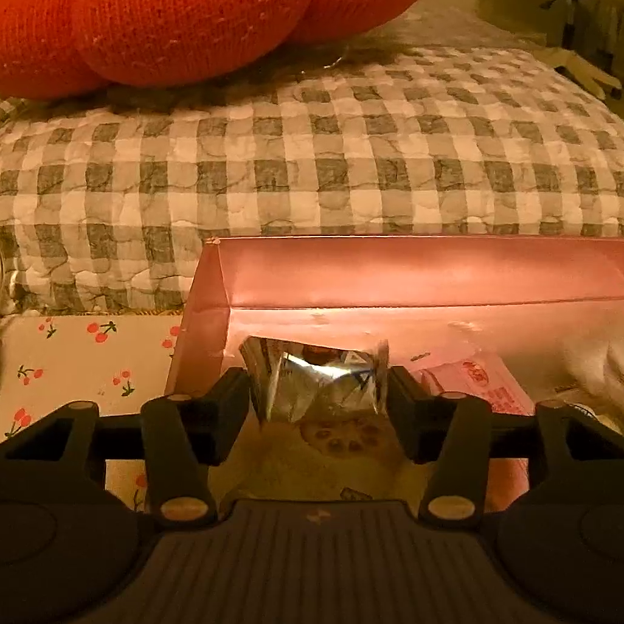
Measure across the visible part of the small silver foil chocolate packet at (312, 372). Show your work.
Physical span: about 2.4 cm
Edge pixels: (311, 419), (314, 345)
Apparent span = sqrt((314 - 311)^2 + (419 - 345)^2) = 74 px
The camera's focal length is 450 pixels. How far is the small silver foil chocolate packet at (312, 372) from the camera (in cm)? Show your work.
Depth = focal length * physical span / apparent span = 450 * 2.4 / 74 = 14.6 cm
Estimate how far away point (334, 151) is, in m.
0.229
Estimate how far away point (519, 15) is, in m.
1.711
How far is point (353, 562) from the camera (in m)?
0.049
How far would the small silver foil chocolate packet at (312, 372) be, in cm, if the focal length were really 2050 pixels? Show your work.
Depth = focal length * physical span / apparent span = 2050 * 2.4 / 74 = 66.5 cm
